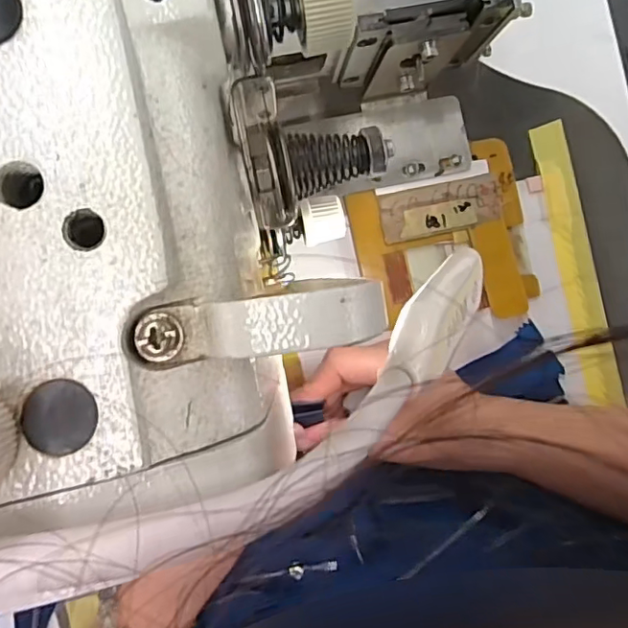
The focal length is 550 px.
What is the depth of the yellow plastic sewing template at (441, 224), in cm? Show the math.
Opposite edges: (471, 141), (508, 319)
True span ≈ 11.8 cm
Span in the image = √((508 − 471)² + (319 − 141)²) = 182 px
Distance from the camera = focal length × true span ÷ span in the image = 550 × 11.8 ÷ 182 = 35.7 cm
